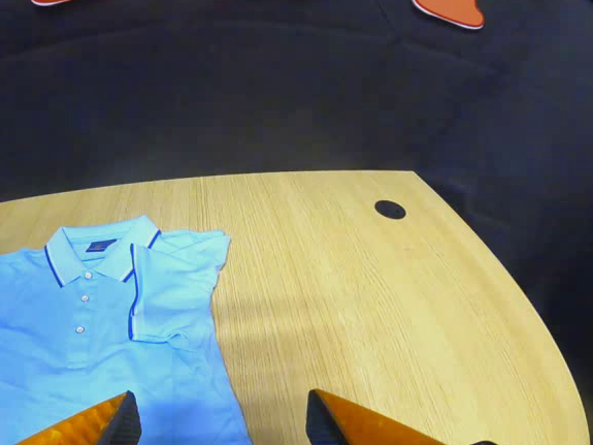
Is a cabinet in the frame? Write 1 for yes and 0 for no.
0
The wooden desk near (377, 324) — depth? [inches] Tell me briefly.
12.4 inches or so.
